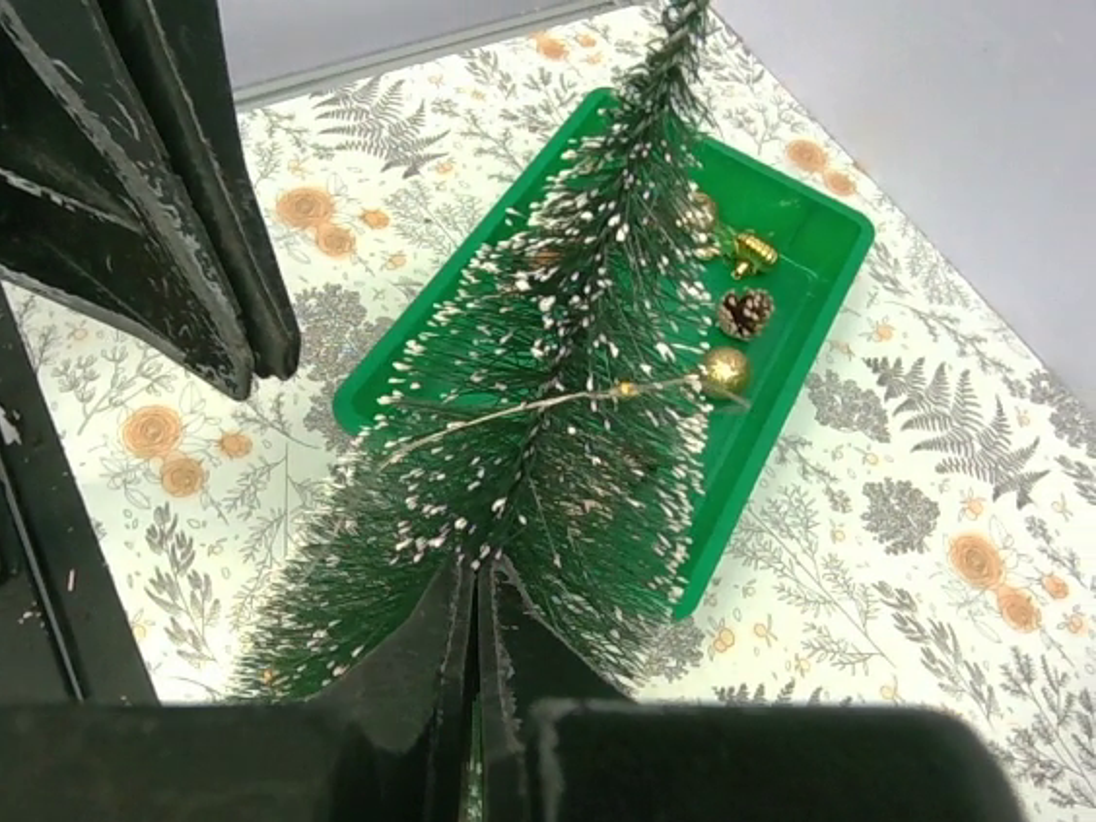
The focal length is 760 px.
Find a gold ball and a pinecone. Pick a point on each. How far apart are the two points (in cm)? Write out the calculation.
Gold ball: pixel (721, 368), depth: about 53.5 cm
Pinecone: pixel (743, 311), depth: about 55.9 cm
Offset in the image plane: about 5.1 cm
Depth offset = 55.9 - 53.5 = 2.4 cm
Total distance = sqrt(offset in the image plane^2 + depth offset^2) = sqrt(5.1^2 + 2.4^2) = 5.6 cm
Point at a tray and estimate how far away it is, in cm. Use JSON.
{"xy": [821, 238], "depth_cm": 59.5}
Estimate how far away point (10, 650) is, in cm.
43.8
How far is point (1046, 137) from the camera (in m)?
0.547
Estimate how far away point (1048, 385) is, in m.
0.606
